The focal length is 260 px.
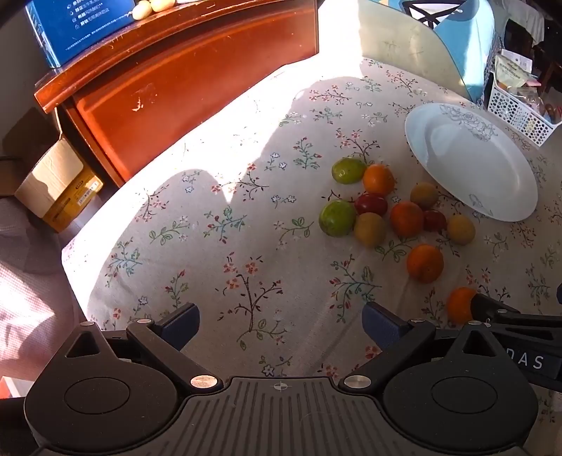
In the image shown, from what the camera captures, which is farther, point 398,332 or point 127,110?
point 127,110

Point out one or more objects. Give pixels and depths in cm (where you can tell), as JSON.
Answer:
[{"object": "red-brown wooden cabinet", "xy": [183, 73], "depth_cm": 26.4}, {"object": "cardboard box", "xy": [56, 182]}]

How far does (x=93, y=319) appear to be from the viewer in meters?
0.196

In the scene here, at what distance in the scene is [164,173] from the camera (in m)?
0.286

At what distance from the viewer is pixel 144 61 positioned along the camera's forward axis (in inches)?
8.41

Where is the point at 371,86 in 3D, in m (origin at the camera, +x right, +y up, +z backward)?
(0.139, 0.242, -0.338)

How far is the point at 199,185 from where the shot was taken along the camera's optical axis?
0.268 m

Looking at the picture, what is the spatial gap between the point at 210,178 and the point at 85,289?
0.182 m

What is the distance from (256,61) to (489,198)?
37.5 cm

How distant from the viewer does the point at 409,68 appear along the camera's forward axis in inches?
13.73

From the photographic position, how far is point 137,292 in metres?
0.209

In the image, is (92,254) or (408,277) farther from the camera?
(92,254)

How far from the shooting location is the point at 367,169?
228mm

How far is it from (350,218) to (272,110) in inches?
8.29

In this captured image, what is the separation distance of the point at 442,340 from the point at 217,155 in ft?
0.934

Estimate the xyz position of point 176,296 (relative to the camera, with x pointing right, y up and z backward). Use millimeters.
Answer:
(-89, -45, -206)

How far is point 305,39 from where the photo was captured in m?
0.377

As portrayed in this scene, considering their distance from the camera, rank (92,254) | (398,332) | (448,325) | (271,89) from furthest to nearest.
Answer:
(271,89), (92,254), (448,325), (398,332)
